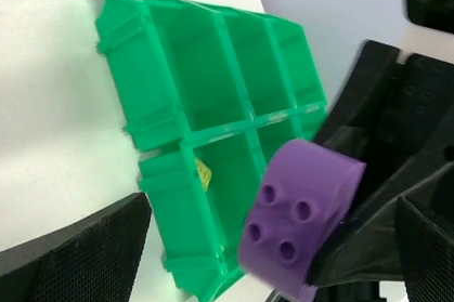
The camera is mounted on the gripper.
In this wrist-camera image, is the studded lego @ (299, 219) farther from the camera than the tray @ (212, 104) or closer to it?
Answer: Closer
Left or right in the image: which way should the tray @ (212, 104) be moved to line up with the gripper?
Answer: Right
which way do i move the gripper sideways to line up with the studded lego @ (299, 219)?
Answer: Right
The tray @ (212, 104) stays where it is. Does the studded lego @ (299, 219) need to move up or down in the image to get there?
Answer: Up
